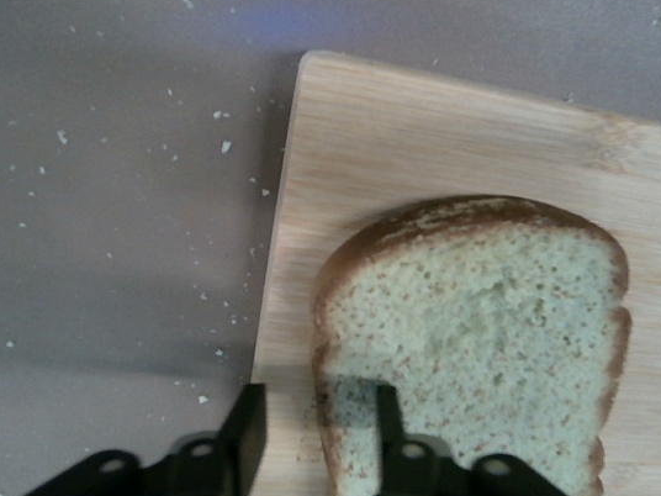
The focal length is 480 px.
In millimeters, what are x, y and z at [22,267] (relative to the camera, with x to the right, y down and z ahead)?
(-103, 6, 164)

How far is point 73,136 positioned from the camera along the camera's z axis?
146 mm

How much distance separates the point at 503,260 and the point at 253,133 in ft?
0.280

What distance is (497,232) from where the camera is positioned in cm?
13.5

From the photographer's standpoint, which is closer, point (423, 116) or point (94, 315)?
point (423, 116)

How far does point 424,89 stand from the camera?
0.444 feet

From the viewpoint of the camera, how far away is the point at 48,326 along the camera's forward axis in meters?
0.174

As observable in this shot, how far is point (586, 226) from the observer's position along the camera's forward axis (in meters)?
0.138

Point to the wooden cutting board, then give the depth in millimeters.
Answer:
(475, 151), 143 millimeters

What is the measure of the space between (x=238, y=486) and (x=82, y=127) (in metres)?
0.112

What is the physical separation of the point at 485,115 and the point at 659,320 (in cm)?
11.2

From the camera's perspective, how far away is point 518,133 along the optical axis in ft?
0.465

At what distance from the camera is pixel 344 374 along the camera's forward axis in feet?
0.498

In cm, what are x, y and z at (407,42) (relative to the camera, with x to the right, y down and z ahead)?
(2.3, -6.1, 13.9)

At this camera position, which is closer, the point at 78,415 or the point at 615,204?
the point at 615,204

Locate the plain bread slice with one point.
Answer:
(487,337)

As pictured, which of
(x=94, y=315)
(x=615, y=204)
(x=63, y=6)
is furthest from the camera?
(x=94, y=315)

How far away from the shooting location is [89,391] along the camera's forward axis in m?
0.189
